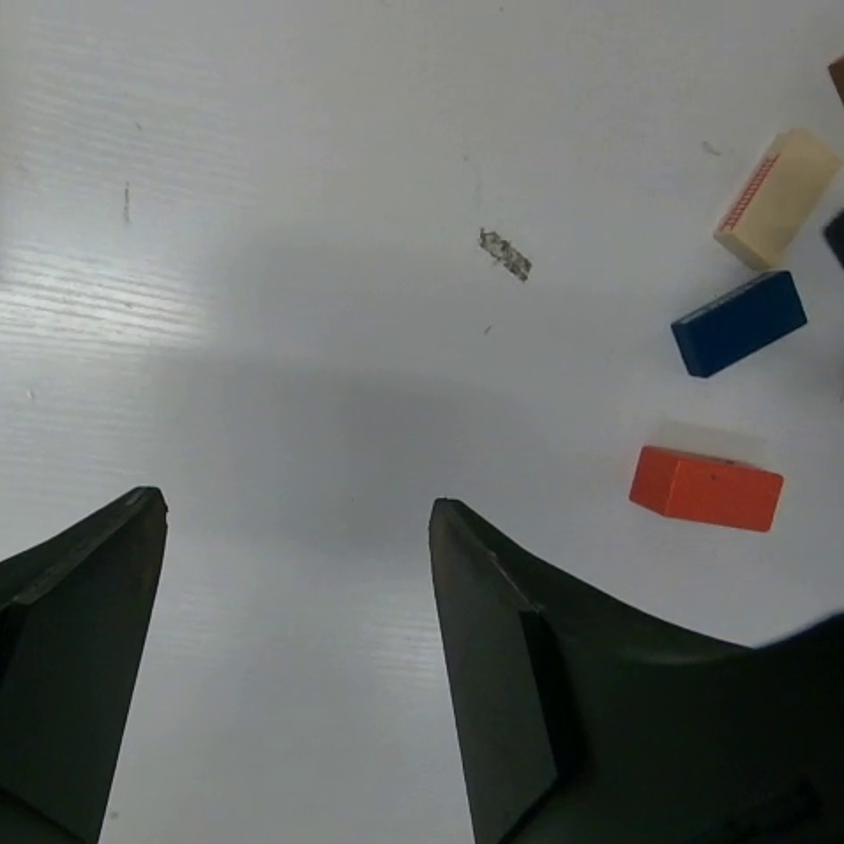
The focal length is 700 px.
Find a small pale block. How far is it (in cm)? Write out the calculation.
Location: (798, 168)
Edge pixels: (748, 180), (808, 218)
Span in the image = √((808 − 748)² + (218 − 180)²) = 71 px
Real span ≈ 3.4 cm
Depth = focal length × real span / span in the image = 700 × 3.4 / 71 = 33.5 cm
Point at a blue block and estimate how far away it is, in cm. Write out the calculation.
Location: (758, 313)
Edge pixels: (681, 355), (796, 293)
Span in the image = √((796 − 681)² + (355 − 293)²) = 131 px
Real span ≈ 6.3 cm
Depth = focal length × real span / span in the image = 700 × 6.3 / 131 = 33.7 cm
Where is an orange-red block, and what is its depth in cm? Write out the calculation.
Location: (687, 486)
Edge pixels: (701, 521), (712, 458)
Span in the image = √((712 − 701)² + (521 − 458)²) = 64 px
Real span ≈ 3.1 cm
Depth = focal length × real span / span in the image = 700 × 3.1 / 64 = 33.9 cm
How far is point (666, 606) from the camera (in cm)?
37.2
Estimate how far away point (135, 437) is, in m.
0.318
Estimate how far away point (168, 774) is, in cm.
34.8
